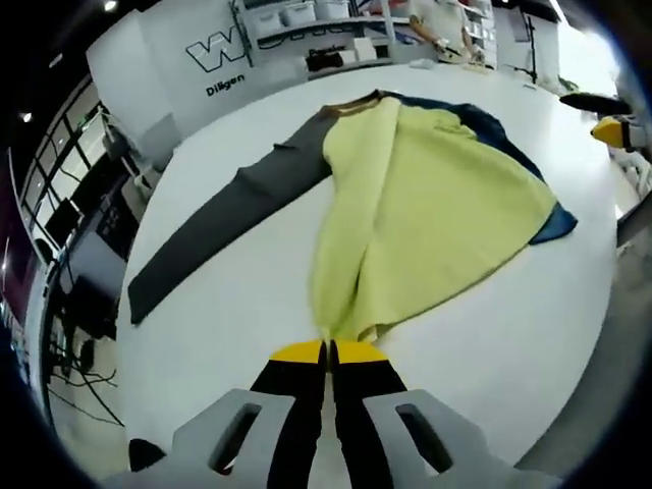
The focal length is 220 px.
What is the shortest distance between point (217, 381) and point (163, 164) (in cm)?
226.1

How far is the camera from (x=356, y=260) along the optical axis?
14.3cm

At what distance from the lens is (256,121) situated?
49.7cm

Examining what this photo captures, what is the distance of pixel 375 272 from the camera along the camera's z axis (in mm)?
142

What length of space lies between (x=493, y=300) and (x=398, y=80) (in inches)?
28.37

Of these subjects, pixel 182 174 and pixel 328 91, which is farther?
pixel 328 91

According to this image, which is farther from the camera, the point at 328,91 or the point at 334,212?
the point at 328,91

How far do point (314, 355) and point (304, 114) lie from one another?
479 millimetres

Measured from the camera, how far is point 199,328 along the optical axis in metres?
0.151

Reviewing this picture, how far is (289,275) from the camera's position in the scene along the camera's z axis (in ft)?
0.545

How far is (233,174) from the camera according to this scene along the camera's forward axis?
30.6 cm

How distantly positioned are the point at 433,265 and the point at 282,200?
0.538ft

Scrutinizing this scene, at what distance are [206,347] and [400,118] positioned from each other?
0.373 m

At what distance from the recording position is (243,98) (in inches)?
74.48

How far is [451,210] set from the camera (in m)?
0.163

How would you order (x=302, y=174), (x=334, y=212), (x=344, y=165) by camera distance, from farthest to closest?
(x=302, y=174) → (x=344, y=165) → (x=334, y=212)

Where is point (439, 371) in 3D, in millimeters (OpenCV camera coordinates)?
(64, 74, 99)

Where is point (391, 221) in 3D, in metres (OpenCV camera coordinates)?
(0.049, -0.018, 0.168)

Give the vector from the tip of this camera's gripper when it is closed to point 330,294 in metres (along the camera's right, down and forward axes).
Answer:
(0.002, -0.019, 0.008)

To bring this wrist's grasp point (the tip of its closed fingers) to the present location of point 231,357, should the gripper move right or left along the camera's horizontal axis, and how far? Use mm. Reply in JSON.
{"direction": "left", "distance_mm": 70}

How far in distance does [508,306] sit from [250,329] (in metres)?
0.187

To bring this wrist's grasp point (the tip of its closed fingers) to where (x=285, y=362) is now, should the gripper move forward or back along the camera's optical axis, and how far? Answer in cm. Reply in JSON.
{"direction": "back", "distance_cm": 4.5}

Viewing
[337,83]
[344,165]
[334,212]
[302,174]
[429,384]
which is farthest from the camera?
[337,83]

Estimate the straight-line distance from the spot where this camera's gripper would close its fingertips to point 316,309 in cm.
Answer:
1.3

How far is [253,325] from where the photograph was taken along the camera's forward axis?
0.477 feet

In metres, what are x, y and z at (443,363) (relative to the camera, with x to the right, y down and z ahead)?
(0.067, 0.070, 0.101)
